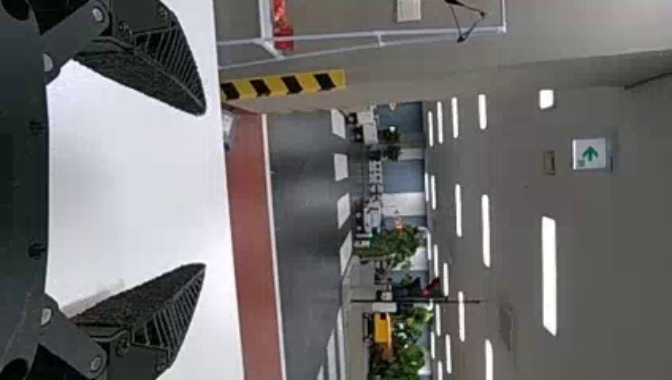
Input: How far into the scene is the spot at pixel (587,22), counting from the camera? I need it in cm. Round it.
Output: 166cm
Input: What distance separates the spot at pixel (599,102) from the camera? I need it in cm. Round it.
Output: 268cm
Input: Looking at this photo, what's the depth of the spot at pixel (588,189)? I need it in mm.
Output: 2883mm
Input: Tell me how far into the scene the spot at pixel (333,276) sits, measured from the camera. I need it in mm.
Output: 5813mm
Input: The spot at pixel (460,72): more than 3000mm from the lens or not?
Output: No
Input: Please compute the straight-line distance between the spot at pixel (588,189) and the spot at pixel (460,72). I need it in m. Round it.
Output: 1.95m
